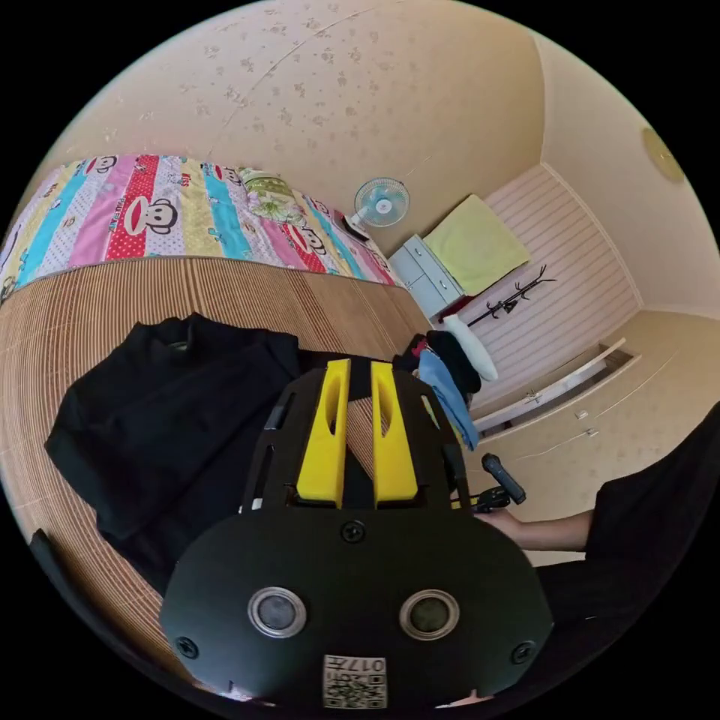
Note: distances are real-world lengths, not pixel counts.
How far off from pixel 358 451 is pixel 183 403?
0.369 metres

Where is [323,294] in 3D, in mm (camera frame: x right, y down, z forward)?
(-131, -241, 674)

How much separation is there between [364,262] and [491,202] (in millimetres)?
1917

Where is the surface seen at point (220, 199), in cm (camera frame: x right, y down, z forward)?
(-50.7, -59.8, 50.3)

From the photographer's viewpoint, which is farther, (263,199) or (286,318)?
(263,199)

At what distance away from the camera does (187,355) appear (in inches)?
10.85

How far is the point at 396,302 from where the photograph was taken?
3.523ft

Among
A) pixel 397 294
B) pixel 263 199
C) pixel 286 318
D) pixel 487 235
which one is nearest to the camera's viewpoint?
pixel 286 318

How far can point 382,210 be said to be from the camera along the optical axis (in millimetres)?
1064

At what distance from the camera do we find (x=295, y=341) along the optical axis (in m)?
0.431

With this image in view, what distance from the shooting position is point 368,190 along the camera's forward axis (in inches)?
38.08

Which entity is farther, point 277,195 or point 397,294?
point 397,294

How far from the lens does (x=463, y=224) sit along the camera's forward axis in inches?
66.46

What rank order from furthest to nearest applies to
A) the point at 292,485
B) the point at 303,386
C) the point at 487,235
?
1. the point at 487,235
2. the point at 303,386
3. the point at 292,485

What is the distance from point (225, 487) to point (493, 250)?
7.863 ft

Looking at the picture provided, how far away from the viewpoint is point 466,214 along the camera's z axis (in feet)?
5.365

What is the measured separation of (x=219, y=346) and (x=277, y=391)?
134 mm

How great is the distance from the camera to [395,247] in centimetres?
194.5

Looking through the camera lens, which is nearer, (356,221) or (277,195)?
(277,195)

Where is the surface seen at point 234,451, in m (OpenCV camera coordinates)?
(-0.195, 0.127, 0.271)

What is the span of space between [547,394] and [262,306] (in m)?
2.372

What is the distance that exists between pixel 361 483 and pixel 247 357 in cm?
34.7

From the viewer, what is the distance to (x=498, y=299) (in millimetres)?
1925
